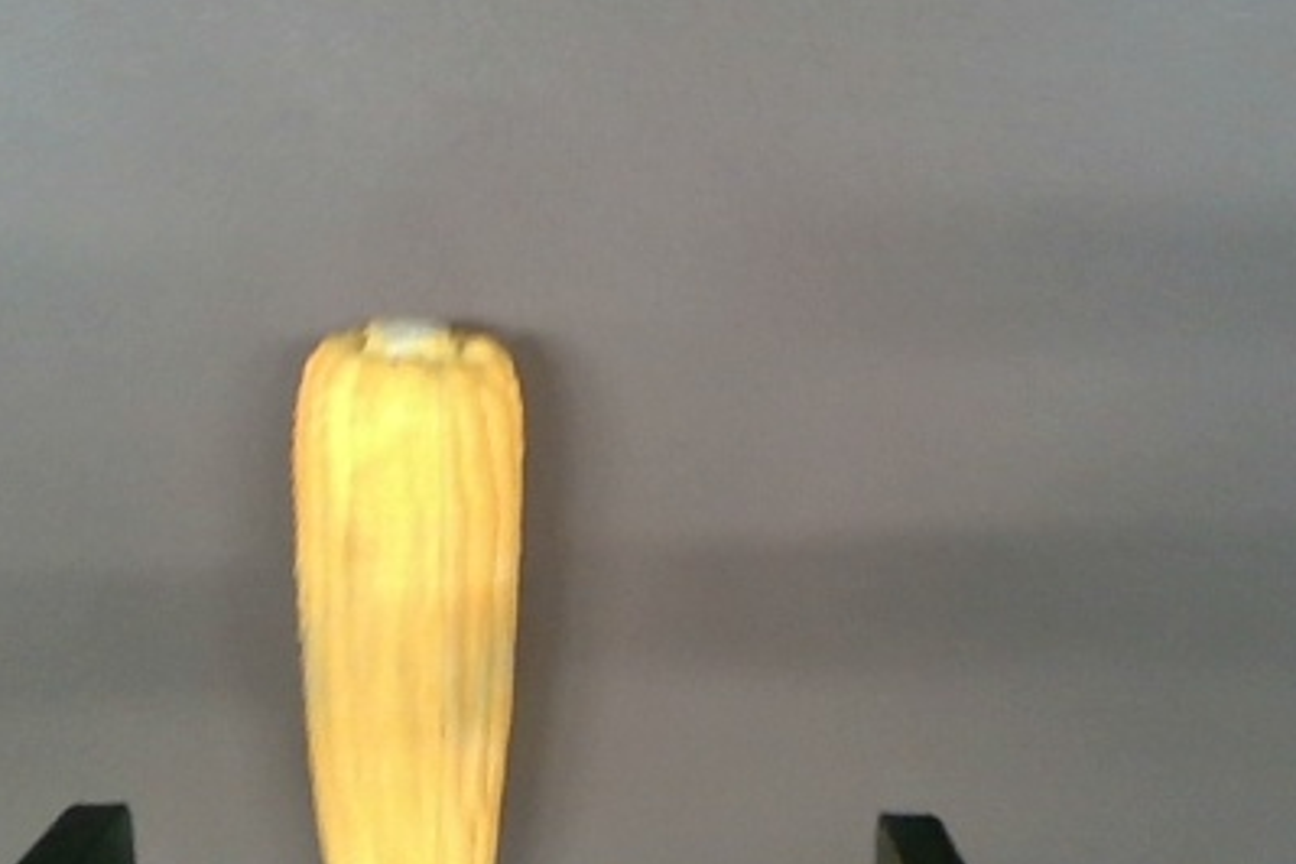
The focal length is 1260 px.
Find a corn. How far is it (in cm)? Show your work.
Position in the image: (407, 404)
Edge pixels: (303, 644), (511, 644)
Apparent size = 511 − 303 = 208 px
Physical size ≈ 4.7 cm
Distance from the camera = focal length × physical size / apparent size = 1260 × 4.7 / 208 = 28.5 cm
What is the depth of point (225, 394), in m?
0.31
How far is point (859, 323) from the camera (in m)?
0.30
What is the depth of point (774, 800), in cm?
33.1
